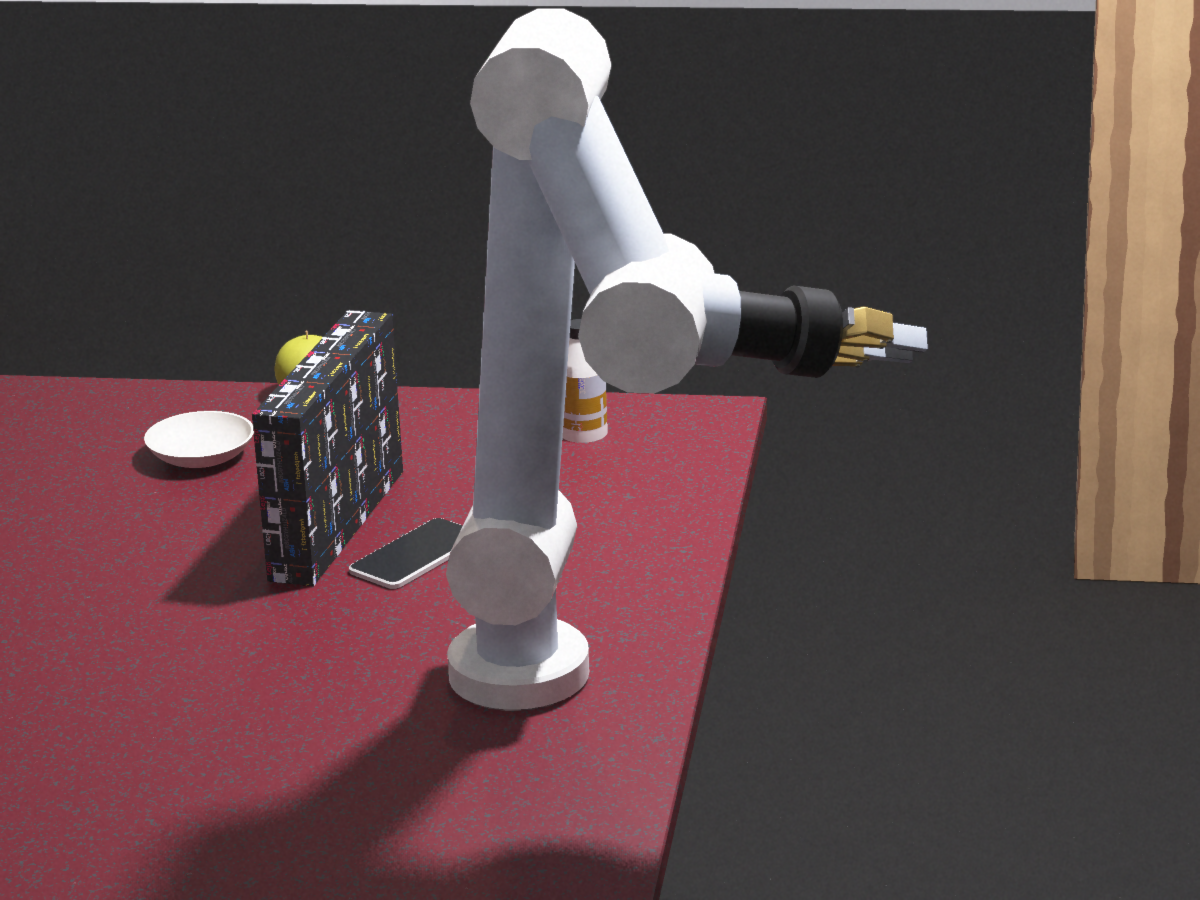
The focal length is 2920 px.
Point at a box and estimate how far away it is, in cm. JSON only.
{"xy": [328, 447], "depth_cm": 309.0}
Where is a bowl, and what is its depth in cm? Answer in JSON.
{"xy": [199, 438], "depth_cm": 341.8}
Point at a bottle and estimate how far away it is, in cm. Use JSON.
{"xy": [583, 396], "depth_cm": 336.1}
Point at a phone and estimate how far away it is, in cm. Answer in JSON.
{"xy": [409, 555], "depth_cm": 312.4}
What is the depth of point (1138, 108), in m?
4.422
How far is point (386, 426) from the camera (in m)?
3.261
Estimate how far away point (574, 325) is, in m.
3.348
